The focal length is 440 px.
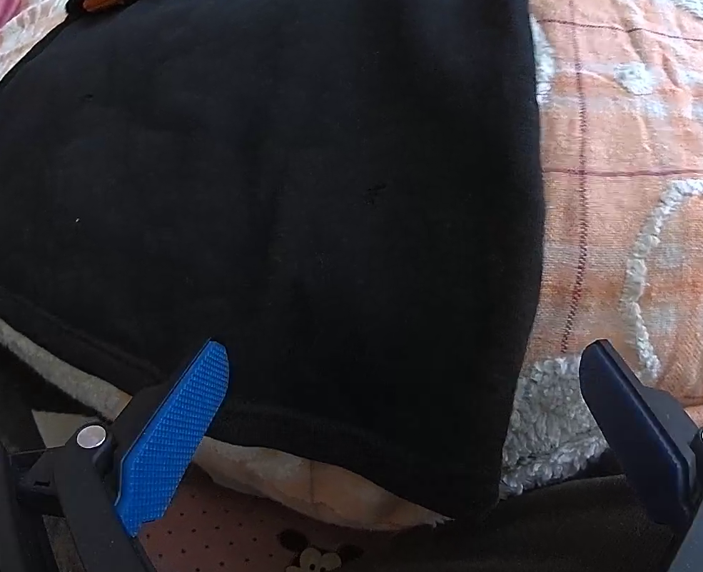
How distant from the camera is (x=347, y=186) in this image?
14.6 centimetres

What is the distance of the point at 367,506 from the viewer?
16.4cm

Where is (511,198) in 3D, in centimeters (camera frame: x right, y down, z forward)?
(4.7, -2.5, 12.1)

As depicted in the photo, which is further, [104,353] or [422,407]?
[104,353]

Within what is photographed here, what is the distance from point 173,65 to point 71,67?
0.111m

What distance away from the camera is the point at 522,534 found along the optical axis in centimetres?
11.5

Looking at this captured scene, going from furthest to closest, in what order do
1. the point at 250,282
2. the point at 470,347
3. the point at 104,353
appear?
the point at 104,353
the point at 250,282
the point at 470,347

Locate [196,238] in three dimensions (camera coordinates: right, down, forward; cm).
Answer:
(-6.0, -1.7, 16.2)

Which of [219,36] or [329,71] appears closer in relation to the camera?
[329,71]

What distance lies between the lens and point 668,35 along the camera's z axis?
12.7cm

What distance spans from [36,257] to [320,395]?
0.179m

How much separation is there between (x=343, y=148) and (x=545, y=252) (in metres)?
0.078

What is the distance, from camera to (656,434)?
6.6cm

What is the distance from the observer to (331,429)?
0.138m

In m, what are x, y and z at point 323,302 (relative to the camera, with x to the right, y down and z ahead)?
(-0.009, 0.005, 0.140)

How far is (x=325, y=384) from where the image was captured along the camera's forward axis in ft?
0.453

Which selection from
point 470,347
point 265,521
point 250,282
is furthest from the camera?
point 265,521

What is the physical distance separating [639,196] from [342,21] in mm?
143

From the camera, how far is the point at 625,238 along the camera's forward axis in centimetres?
11.1

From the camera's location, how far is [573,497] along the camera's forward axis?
0.110m

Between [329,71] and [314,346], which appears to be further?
[329,71]

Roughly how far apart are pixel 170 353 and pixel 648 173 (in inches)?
7.16

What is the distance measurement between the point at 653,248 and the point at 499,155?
0.057 metres
